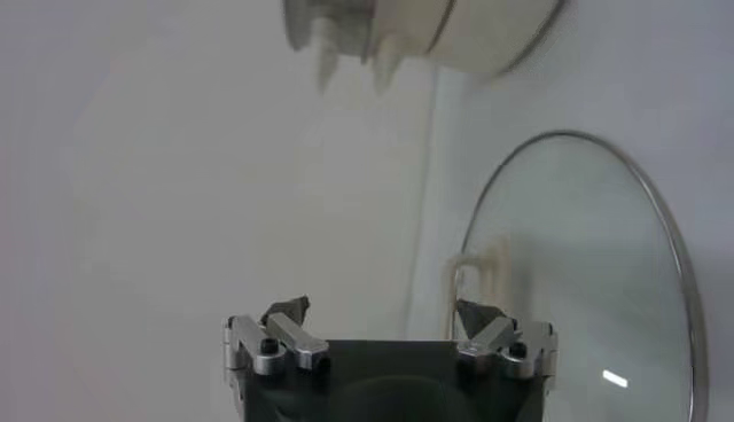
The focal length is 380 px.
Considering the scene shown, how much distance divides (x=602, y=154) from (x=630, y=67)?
0.05 m

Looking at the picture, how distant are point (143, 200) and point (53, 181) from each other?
0.499ft

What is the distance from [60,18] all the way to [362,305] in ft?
2.29

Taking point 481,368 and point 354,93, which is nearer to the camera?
point 481,368

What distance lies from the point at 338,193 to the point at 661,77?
1.639 ft

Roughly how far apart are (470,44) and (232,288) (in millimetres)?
525

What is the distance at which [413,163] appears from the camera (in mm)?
661

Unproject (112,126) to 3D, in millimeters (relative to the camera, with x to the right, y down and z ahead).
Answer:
(-430, -144, 627)

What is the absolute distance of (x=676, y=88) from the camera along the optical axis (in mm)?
191

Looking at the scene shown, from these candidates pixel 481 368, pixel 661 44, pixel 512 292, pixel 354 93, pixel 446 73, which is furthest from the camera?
pixel 354 93

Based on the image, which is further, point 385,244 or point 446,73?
point 385,244

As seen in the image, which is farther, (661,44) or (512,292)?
(512,292)

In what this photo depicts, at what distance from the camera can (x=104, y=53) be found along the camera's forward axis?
62.6 cm

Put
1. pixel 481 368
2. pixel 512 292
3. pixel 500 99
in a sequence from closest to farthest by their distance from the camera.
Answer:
pixel 481 368 → pixel 512 292 → pixel 500 99

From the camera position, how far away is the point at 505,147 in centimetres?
36.7

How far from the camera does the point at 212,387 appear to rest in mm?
638

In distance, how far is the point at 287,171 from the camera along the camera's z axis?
2.119 feet

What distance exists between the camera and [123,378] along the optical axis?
0.62 m

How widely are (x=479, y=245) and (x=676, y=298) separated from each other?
218 millimetres

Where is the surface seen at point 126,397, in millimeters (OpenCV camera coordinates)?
(-406, 309, 626)

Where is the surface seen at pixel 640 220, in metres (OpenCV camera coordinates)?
(0.148, 0.004, 0.203)

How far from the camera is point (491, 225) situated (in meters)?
0.37

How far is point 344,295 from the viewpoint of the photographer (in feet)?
2.15
